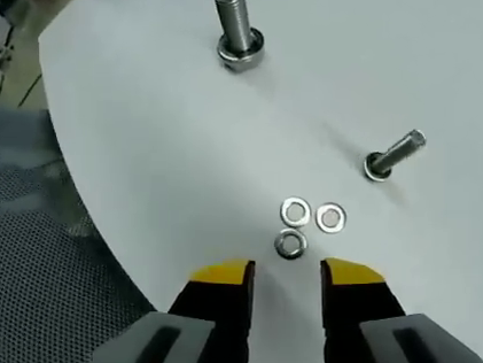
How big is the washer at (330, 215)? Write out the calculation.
Actual size ≈ 1.8 cm
Edge pixels: (330, 203), (330, 232)
Apparent size = 232 - 203 = 29 px
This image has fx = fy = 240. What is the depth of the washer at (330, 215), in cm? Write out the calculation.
Distance from the camera = focal length · actual size / apparent size = 240 · 1.8 / 29 = 14.9 cm
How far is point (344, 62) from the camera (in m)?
0.18
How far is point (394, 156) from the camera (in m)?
0.12
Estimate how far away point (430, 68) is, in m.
0.18
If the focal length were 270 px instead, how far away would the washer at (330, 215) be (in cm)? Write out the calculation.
Distance from the camera = focal length · actual size / apparent size = 270 · 1.8 / 29 = 16.8 cm
